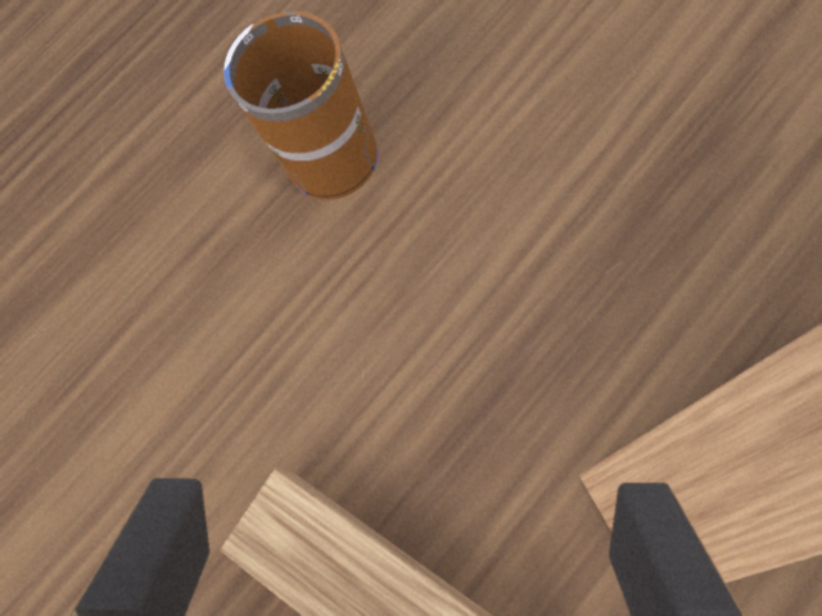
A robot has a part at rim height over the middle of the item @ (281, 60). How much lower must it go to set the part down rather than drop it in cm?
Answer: 5.7 cm
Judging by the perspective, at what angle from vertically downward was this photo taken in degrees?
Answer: 21 degrees
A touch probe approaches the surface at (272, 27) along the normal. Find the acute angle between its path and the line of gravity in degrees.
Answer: 89 degrees
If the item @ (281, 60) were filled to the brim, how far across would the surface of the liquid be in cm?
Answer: 3.6 cm
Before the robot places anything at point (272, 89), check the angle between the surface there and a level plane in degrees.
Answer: 89 degrees
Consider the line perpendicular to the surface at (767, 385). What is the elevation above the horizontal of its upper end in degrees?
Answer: 32 degrees
